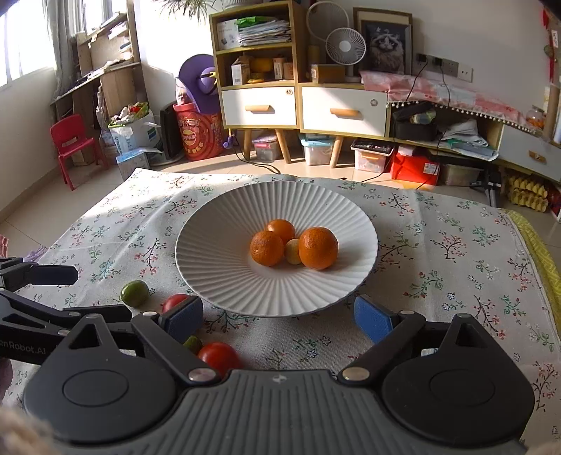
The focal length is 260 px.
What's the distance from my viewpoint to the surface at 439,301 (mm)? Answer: 214
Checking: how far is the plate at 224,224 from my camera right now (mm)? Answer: 305
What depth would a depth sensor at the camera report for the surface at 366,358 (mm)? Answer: 61
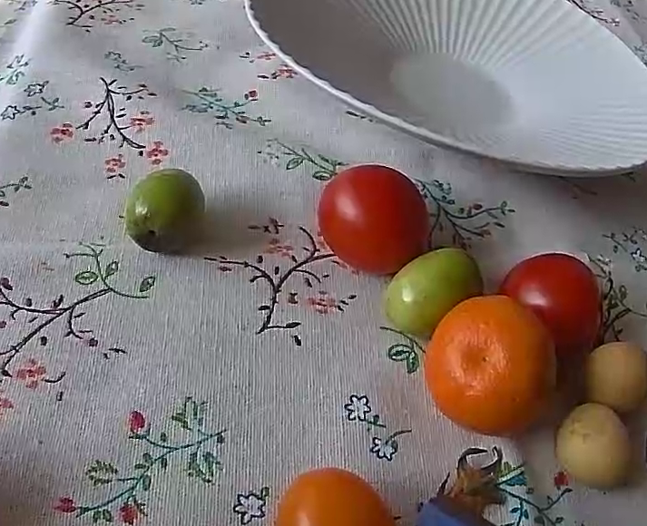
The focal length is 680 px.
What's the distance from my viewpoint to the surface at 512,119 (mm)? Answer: 313
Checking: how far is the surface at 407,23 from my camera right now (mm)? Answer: 347
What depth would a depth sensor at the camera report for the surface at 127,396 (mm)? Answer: 195
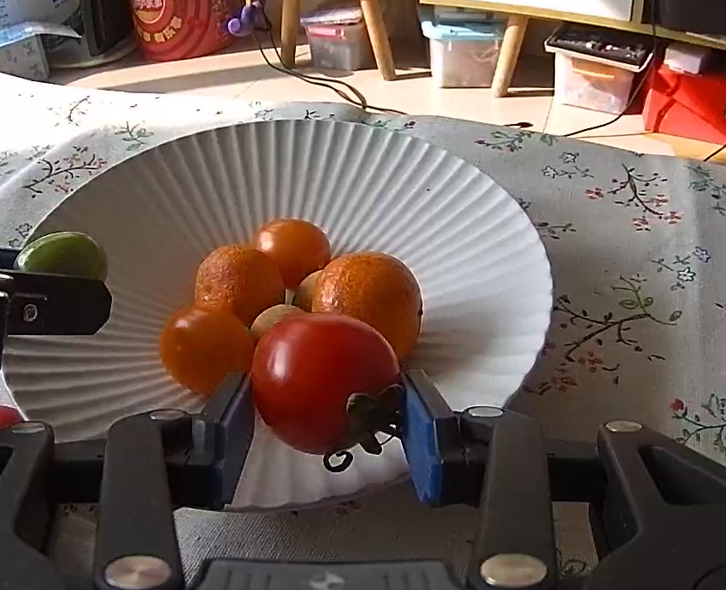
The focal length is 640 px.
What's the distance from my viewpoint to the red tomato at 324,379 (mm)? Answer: 134
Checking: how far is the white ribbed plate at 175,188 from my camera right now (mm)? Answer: 284
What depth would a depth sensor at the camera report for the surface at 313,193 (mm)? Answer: 290
